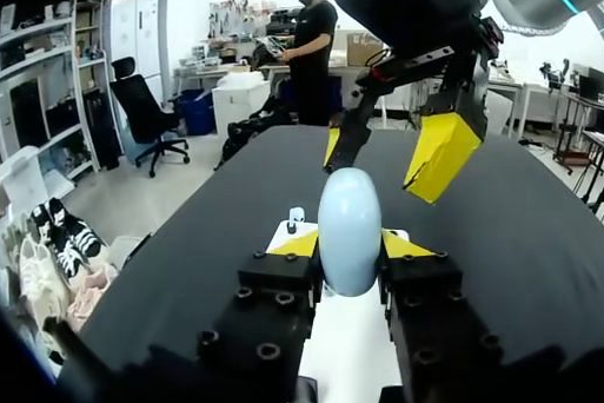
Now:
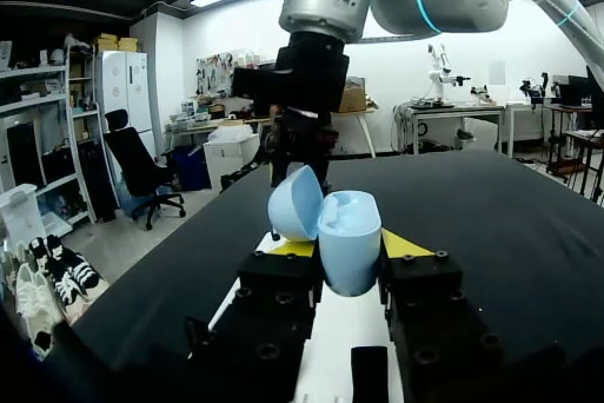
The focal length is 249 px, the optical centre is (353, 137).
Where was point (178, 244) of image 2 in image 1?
[183, 227]
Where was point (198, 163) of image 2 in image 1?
[205, 108]
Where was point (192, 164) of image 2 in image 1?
[199, 109]
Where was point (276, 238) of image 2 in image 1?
[292, 231]
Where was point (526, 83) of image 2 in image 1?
[547, 65]
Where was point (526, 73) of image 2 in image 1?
[548, 55]
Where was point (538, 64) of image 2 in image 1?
[562, 50]
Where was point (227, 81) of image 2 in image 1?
[241, 26]
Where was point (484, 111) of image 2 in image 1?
[501, 86]
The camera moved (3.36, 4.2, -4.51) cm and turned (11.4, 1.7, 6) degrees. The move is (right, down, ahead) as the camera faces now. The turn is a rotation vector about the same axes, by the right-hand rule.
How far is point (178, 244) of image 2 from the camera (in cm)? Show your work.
Match in image 1: (183, 227)
Lens distortion: too large to triangulate
Depth by eye ≈ 27.6 cm
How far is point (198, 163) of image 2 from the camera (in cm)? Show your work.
Match in image 1: (205, 108)
Lens distortion: too large to triangulate
Depth by eye ≈ 252.8 cm
